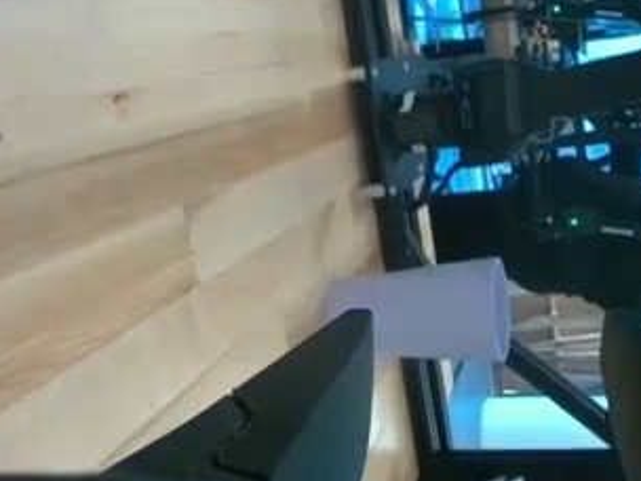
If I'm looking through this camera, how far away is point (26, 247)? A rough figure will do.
Approx. 28cm.
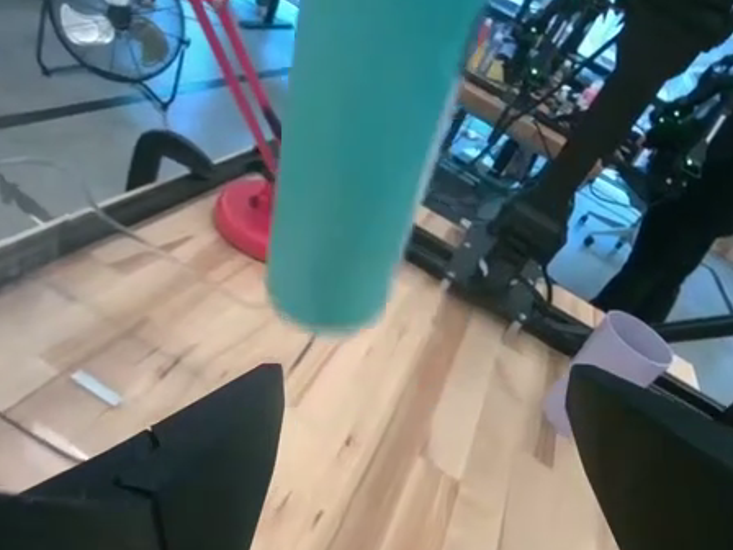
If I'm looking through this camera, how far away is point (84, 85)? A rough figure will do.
Approx. 264cm.
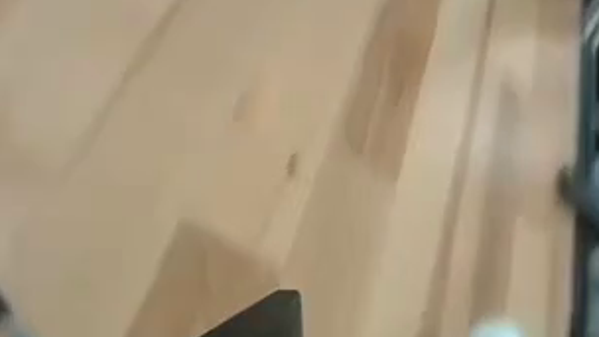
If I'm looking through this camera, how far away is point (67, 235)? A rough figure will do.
Approx. 23cm.
